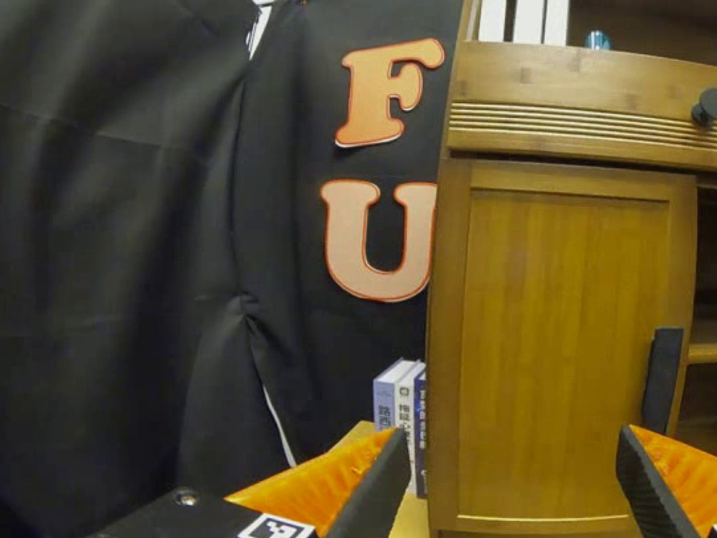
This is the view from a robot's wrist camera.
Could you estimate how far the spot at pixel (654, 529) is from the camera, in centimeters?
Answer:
7.7 cm
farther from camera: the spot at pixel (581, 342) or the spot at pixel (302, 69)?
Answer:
The spot at pixel (302, 69)
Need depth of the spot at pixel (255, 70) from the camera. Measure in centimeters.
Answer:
109.0 cm
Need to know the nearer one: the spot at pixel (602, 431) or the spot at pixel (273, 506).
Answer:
The spot at pixel (273, 506)
